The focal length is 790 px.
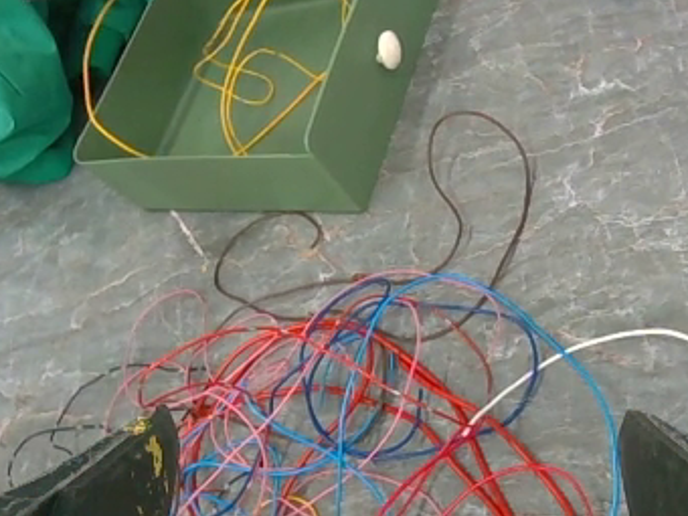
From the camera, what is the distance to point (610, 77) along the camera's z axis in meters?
0.428

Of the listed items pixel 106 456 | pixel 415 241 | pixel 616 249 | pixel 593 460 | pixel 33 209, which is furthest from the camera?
pixel 33 209

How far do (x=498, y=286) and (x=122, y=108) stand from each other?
30.6 cm

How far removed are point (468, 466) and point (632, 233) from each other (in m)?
0.136

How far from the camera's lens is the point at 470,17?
0.506 meters

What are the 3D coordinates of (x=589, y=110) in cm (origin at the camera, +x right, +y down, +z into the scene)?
(13.3, -7.9, 42.3)

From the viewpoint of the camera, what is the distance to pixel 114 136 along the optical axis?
555 millimetres

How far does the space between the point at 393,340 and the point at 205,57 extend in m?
0.315

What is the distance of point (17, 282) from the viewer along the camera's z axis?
0.599 meters

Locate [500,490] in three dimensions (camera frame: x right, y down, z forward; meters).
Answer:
(0.069, 0.103, 0.339)

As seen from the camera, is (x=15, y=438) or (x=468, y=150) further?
(x=15, y=438)

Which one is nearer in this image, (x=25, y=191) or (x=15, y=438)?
(x=15, y=438)

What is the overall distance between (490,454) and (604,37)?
246 mm

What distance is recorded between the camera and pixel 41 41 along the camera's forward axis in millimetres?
605

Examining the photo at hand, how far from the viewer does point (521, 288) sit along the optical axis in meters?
0.388

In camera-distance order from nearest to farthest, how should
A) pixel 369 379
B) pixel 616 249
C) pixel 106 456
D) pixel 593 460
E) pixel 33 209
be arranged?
pixel 106 456
pixel 593 460
pixel 616 249
pixel 369 379
pixel 33 209

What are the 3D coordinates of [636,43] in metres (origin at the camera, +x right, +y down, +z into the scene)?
(0.160, -0.117, 0.431)

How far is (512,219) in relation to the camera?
1.350ft

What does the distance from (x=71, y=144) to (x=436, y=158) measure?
1.063 feet

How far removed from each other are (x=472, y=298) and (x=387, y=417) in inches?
2.92

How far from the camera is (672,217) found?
1.204ft

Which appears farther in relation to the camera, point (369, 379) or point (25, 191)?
point (25, 191)

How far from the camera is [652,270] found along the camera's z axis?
358 mm
